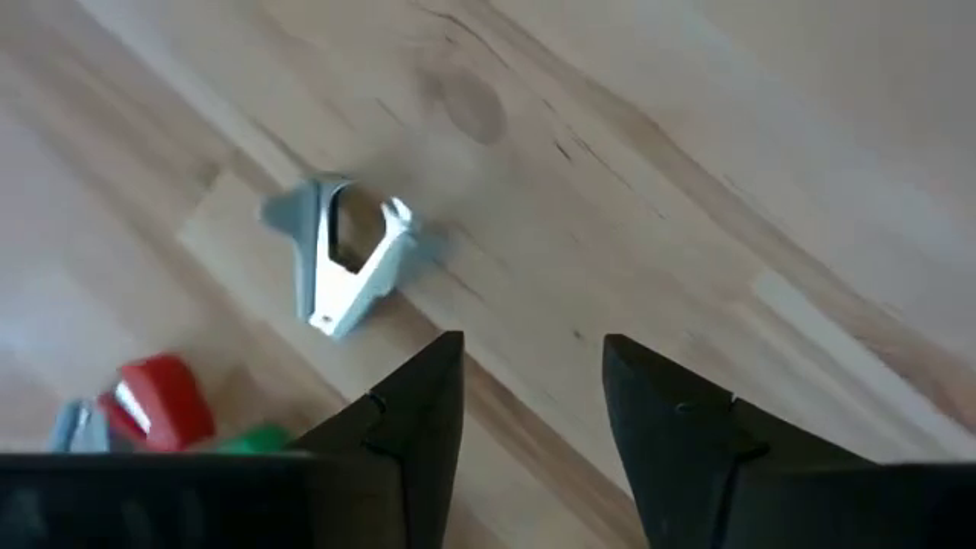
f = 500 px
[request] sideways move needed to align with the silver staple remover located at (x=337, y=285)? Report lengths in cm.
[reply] From here, 6 cm left.
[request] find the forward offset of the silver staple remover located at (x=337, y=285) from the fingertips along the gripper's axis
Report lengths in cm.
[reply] Around 6 cm forward.
